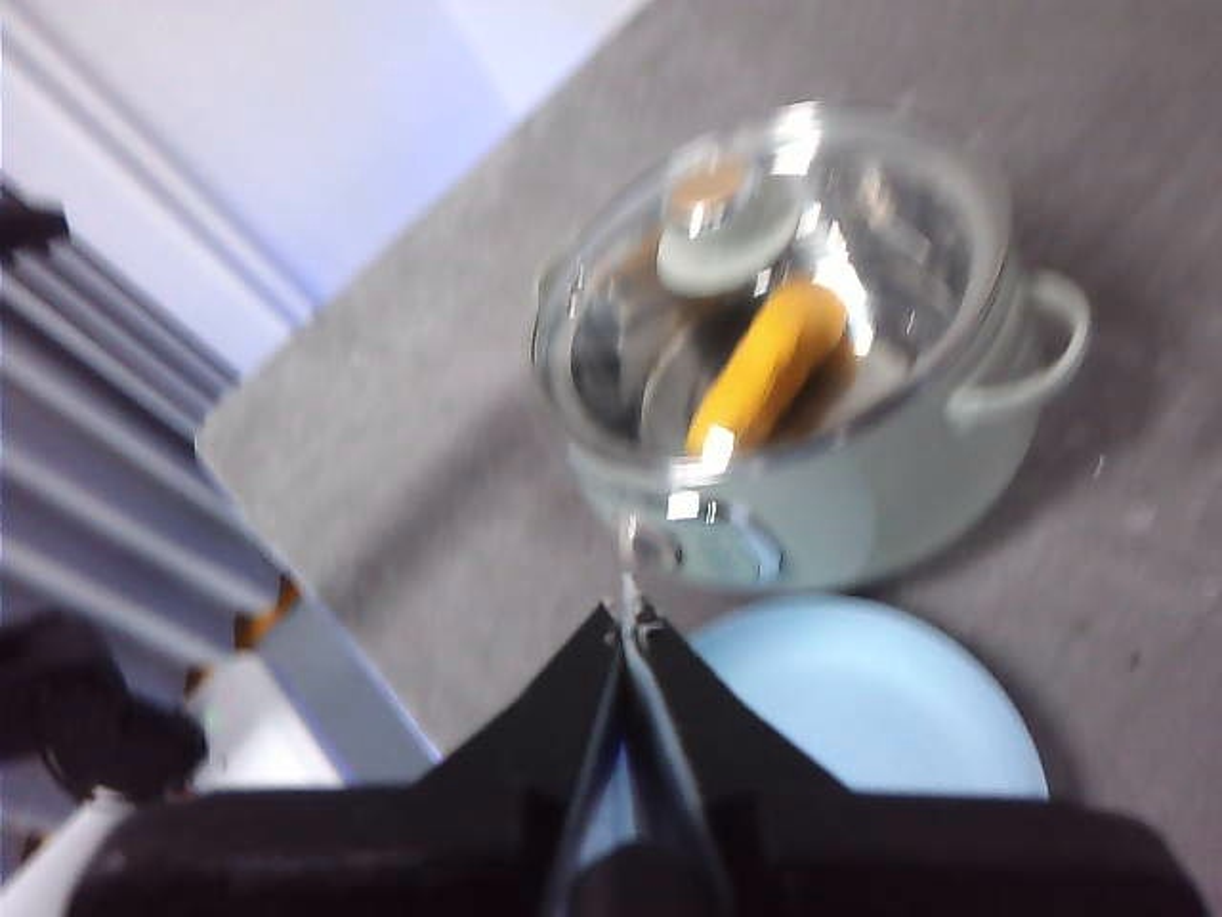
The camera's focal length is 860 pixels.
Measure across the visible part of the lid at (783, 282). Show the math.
Physical size ≈ 23.9 cm
Endpoints: (537, 370), (1004, 204)
Apparent size = sqrt((1004 - 537)^2 + (370 - 204)^2) = 496 px
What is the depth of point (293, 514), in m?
0.691
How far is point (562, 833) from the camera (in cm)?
7.4
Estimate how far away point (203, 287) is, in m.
1.434
